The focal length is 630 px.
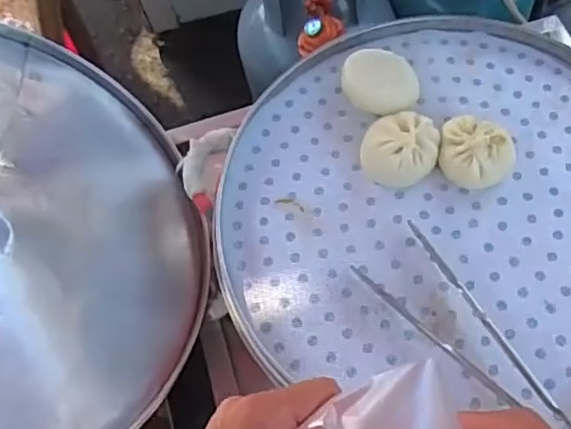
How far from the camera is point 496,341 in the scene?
0.572 metres

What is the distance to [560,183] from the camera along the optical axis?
633 mm

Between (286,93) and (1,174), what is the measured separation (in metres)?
0.296

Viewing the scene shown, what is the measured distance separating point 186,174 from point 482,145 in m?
0.311

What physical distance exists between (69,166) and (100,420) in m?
0.254

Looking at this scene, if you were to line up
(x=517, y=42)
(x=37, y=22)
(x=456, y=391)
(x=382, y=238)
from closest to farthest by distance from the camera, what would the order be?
(x=456, y=391) → (x=382, y=238) → (x=517, y=42) → (x=37, y=22)

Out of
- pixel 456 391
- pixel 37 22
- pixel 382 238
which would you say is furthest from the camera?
pixel 37 22

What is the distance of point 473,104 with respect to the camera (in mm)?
687

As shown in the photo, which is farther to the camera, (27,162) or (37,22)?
(37,22)

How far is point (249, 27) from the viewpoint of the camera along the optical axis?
121.5 centimetres

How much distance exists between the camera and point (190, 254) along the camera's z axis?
0.750 m

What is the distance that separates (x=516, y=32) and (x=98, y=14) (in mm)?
1431

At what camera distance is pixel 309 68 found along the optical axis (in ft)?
2.409

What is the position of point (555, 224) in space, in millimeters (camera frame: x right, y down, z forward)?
(275, 11, 617)

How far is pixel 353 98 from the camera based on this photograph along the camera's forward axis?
67.9cm

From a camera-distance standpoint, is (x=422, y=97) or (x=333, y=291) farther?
(x=422, y=97)

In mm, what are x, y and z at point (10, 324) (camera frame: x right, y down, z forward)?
(-267, 108, 665)

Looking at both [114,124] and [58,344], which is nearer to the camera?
[58,344]

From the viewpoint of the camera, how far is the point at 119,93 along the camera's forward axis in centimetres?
77.2

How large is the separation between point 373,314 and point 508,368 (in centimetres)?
13.4

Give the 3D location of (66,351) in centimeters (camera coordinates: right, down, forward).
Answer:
(-21.3, 13.4, 66.0)

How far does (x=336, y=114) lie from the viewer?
0.705 metres

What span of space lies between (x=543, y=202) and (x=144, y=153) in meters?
0.445
